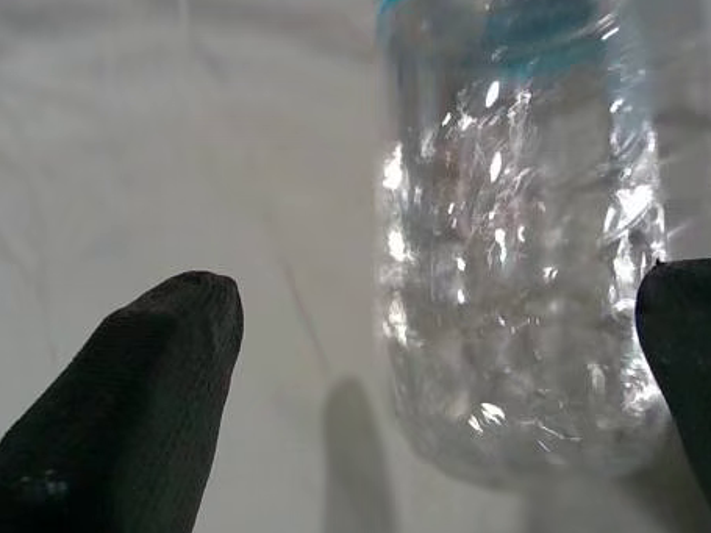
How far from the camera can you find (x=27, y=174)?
0.765ft

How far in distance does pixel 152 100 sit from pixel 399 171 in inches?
3.83

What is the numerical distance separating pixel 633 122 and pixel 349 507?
4.03 inches

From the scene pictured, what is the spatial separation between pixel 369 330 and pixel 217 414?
60 millimetres

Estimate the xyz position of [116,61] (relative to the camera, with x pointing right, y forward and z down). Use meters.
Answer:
(-0.080, 0.215, -0.068)

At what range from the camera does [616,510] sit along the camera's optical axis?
0.375ft

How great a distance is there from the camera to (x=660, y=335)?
9.0cm

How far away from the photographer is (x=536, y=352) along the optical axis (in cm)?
12.1

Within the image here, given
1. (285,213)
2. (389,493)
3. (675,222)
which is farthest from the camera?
(285,213)

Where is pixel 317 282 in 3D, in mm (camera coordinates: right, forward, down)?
(-9, 158, 4)

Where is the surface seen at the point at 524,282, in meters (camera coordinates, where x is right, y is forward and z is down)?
(0.033, 0.123, 0.003)

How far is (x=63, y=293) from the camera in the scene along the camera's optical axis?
0.695ft

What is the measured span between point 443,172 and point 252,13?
8.8 centimetres

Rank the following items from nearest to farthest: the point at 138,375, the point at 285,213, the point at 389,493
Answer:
the point at 138,375 → the point at 389,493 → the point at 285,213

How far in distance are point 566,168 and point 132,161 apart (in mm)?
138

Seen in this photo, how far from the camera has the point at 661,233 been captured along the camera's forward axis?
11.9 centimetres

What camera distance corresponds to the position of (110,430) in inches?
2.54

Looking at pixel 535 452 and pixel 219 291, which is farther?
pixel 535 452

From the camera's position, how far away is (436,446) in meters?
0.136

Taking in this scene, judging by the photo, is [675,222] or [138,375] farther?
[675,222]

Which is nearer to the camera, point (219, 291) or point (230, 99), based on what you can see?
point (219, 291)

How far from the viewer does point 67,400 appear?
6.7 centimetres

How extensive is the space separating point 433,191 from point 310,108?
4.9cm
